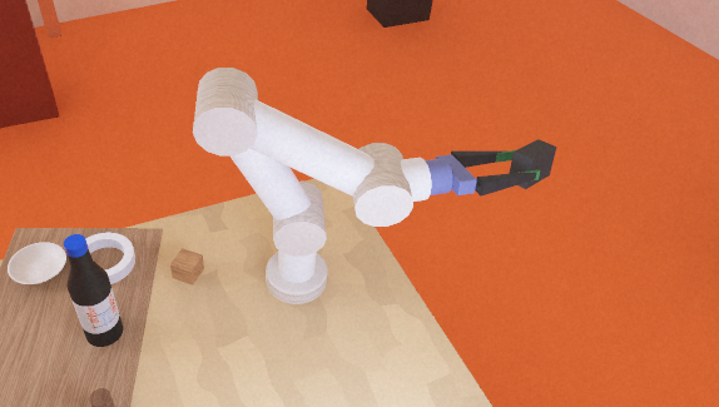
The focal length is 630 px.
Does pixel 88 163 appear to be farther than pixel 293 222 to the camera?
Yes

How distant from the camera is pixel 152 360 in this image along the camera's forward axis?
1.042 metres

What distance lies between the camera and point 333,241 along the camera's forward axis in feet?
4.140

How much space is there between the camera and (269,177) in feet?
3.106

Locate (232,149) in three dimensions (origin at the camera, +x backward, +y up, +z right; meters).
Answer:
(-0.880, 0.076, -0.179)

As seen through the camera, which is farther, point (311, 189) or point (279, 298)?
point (279, 298)

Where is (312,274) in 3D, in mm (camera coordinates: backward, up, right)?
(-1149, -130, -87)

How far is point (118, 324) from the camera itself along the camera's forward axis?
1.046 meters

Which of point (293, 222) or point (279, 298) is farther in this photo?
point (279, 298)

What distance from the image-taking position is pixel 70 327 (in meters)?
1.069

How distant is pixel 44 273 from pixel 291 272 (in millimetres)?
447

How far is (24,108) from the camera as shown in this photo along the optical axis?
8.501 ft

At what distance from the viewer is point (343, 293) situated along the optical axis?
1173 millimetres

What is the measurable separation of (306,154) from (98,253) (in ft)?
1.758

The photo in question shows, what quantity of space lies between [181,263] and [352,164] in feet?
1.380

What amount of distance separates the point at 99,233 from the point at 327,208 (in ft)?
1.466

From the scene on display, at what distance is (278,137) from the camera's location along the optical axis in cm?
87.6
